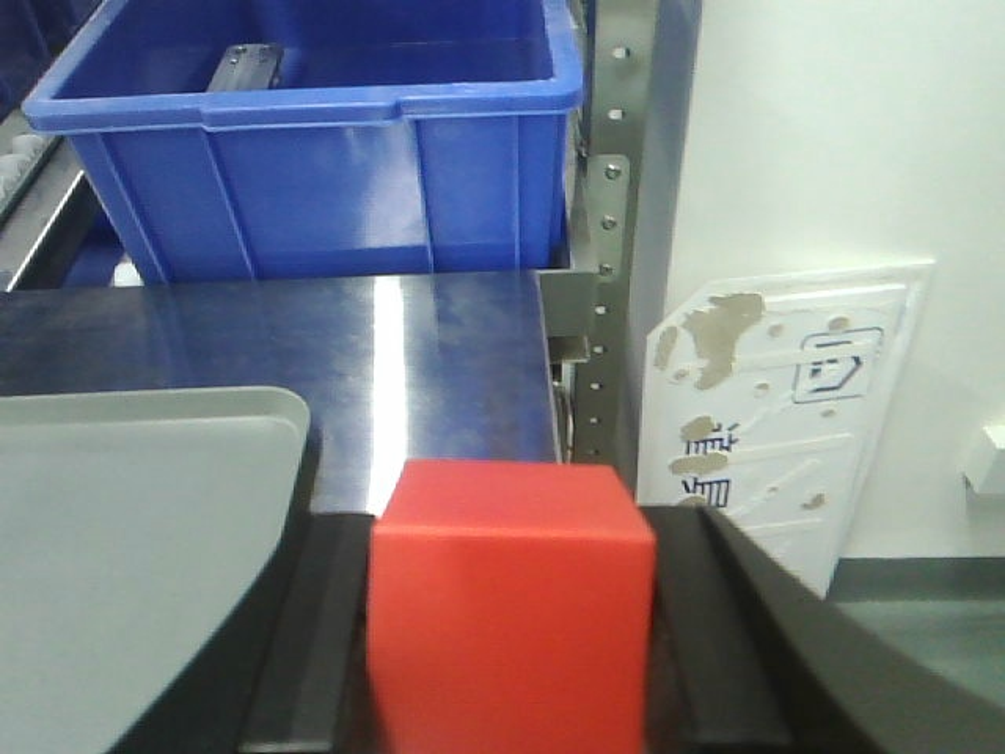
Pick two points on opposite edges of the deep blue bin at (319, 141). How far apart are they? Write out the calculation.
Physical size: about 32.0 cm
Opposite edges: (71, 141), (567, 141)
Size in the image = 567 - 71 = 496 px
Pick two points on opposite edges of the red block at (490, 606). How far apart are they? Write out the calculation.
Physical size: about 3.3 cm
Opposite edges: (366, 606), (654, 606)
Size in the image = 654 - 366 = 288 px
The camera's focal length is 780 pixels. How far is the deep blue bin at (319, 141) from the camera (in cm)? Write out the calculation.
Distance = focal length * physical size / size in the image = 780 * 32.0 / 496 = 50.3 cm
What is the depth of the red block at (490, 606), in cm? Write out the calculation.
Distance = focal length * physical size / size in the image = 780 * 3.3 / 288 = 8.9 cm
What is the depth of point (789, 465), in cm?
101.6
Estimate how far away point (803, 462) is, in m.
1.016
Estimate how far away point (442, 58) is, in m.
0.810
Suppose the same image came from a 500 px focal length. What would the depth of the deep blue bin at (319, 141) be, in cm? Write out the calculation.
Distance = focal length * physical size / size in the image = 500 * 32.0 / 496 = 32.3 cm
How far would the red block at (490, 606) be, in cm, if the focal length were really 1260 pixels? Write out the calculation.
Distance = focal length * physical size / size in the image = 1260 * 3.3 / 288 = 14.4 cm
